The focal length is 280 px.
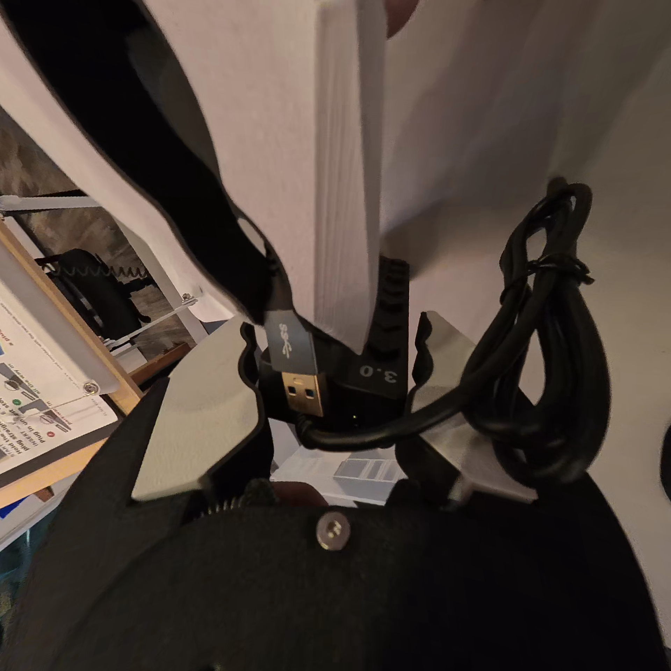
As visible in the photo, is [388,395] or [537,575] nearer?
[537,575]

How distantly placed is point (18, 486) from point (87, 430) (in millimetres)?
99

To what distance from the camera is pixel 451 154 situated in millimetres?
172

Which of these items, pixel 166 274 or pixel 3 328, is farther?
pixel 166 274

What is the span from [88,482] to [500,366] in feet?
0.313

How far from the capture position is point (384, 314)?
11.8 centimetres

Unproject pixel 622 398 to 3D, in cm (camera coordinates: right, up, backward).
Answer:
(19.8, -4.3, -19.4)

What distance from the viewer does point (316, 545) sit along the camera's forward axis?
4.7cm

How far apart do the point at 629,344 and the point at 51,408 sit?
463 mm

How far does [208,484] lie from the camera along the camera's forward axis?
60 mm

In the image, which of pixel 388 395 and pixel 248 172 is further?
pixel 388 395

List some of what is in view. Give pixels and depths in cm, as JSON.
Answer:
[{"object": "plug", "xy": [292, 345], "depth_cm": 6.9}]

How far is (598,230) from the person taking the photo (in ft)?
0.509

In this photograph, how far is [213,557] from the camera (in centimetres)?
4.6

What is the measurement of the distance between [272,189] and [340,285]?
0.067 ft

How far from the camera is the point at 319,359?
0.068 m

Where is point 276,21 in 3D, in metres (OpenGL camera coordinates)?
(-0.006, 0.030, -0.027)

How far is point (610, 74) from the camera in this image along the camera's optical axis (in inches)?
4.95
